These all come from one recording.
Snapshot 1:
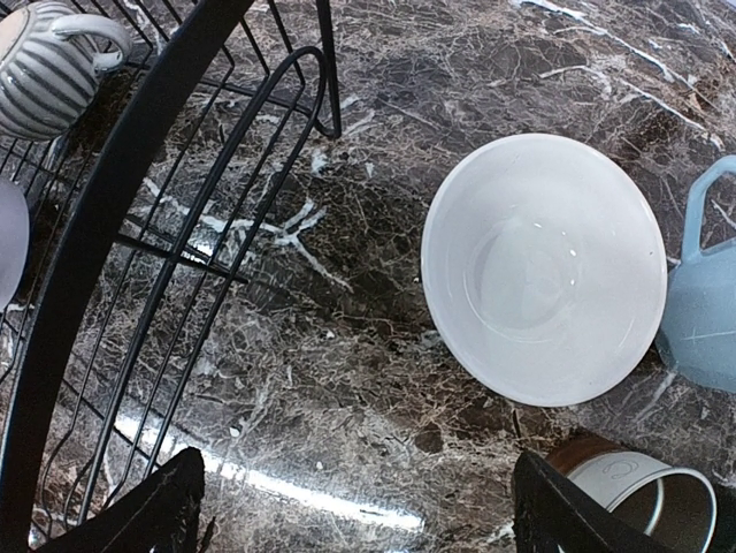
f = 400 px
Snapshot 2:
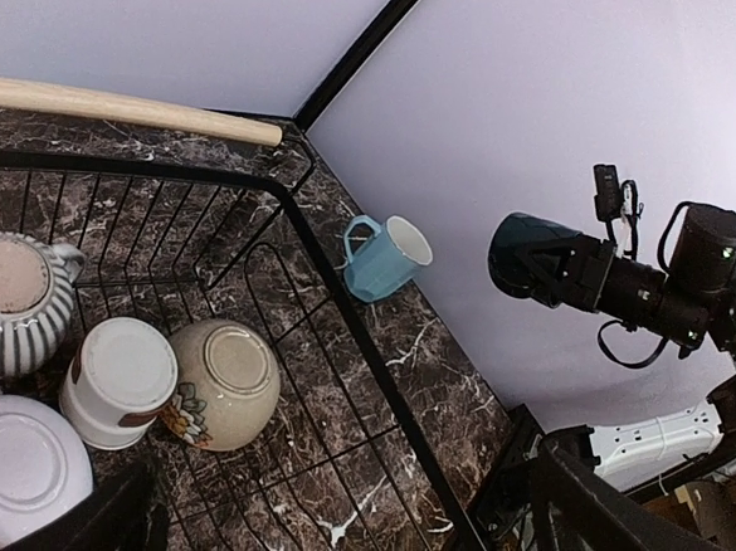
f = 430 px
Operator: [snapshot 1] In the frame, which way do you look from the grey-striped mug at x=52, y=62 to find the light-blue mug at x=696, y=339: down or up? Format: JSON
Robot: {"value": "down"}
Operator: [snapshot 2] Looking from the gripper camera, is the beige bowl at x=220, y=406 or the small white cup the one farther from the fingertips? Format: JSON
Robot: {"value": "beige bowl"}
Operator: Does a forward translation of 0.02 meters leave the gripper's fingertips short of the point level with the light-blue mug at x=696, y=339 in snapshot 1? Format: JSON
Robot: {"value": true}
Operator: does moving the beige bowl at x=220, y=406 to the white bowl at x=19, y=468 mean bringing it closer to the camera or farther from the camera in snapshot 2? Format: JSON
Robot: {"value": "closer"}
